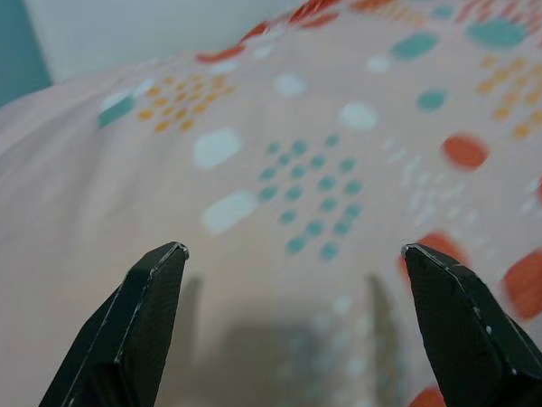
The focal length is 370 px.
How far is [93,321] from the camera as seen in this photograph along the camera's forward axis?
0.074 meters

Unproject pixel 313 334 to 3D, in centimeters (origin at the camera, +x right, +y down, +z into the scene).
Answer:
(1.6, 5.0, 13.9)

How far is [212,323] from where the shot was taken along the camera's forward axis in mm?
140

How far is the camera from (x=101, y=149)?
19.1 cm

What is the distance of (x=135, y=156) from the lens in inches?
7.27

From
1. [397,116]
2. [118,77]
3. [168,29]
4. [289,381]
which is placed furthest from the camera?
[168,29]

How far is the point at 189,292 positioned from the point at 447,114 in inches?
5.54

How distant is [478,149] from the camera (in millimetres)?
160

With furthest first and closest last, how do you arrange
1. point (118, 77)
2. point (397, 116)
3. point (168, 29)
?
1. point (168, 29)
2. point (118, 77)
3. point (397, 116)

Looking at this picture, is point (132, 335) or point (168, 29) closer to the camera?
point (132, 335)

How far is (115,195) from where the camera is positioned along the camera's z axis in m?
0.174

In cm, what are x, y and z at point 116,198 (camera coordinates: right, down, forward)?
(-7.3, -0.2, 17.3)

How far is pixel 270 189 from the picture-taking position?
161 millimetres

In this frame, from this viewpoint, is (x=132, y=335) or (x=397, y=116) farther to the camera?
(x=397, y=116)

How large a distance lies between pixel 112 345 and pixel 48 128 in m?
0.192

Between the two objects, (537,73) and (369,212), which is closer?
(369,212)

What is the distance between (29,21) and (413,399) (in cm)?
40.1

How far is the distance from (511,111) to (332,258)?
11.0 cm

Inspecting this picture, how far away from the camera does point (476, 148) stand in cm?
16.1

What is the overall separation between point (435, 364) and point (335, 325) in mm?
55

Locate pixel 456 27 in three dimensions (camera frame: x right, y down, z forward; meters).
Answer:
(0.101, -0.096, 0.198)

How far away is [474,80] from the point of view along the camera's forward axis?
0.177 m

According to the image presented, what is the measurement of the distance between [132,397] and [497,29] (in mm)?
233
